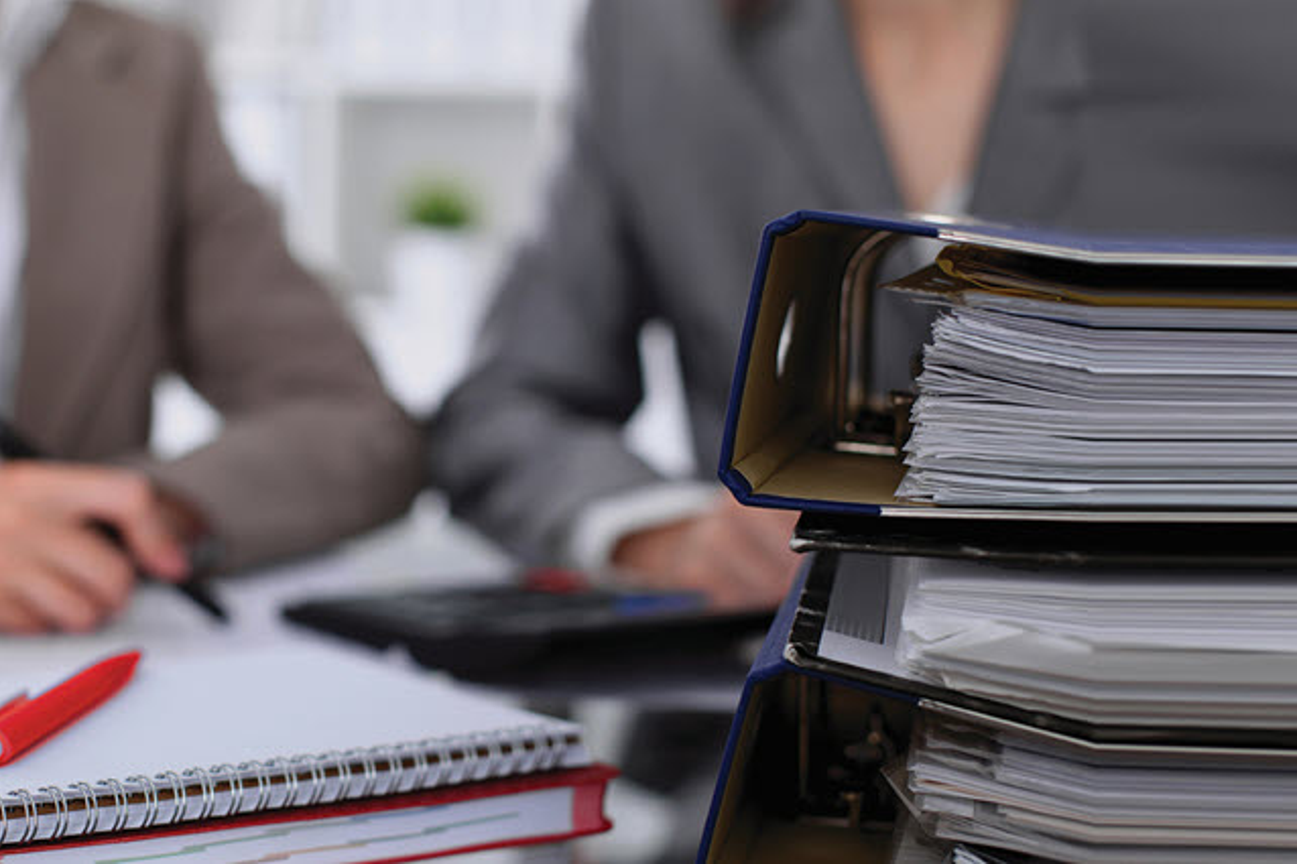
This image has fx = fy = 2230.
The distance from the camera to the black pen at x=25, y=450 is 97 cm.
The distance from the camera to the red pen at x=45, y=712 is 65 cm.
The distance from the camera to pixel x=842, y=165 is 119 cm.
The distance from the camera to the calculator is 87 cm.
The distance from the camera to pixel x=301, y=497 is 108 cm.
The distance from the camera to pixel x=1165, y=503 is 61 cm.
